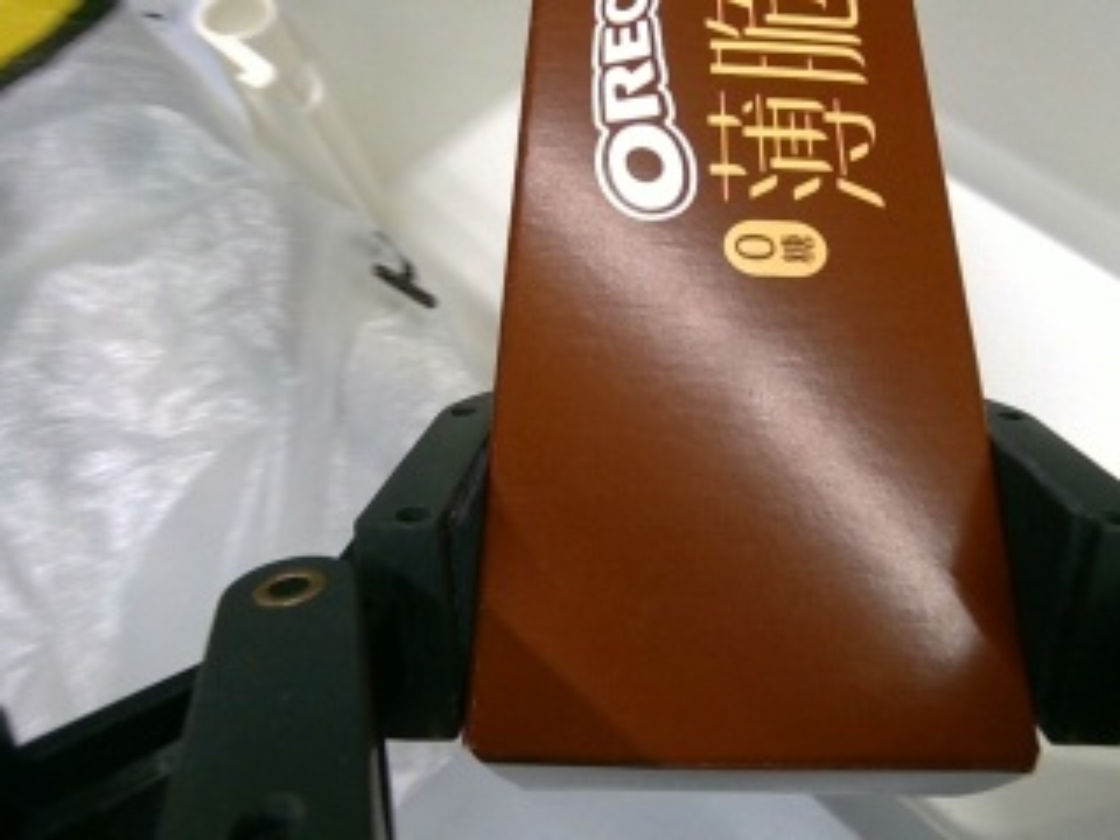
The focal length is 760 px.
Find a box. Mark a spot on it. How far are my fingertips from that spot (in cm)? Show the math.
Where the fingertips would meet: at (720, 463), depth ≈ 11.2 cm
Box: at (743, 264), depth ≈ 9.6 cm
Ahead = object depth - fingertip depth = 9.6 - 11.2 = -1.6 cm
Right of the fingertips ≈ 0.2 cm
Down from the fingertips ≈ -2.6 cm
Distance = √(ahead² + right² + down²) = √((-1.6)² + 0.2² + (-2.6)²) = 3.1 cm
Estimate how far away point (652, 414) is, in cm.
8.9
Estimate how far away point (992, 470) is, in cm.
8.8
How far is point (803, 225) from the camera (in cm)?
10.0
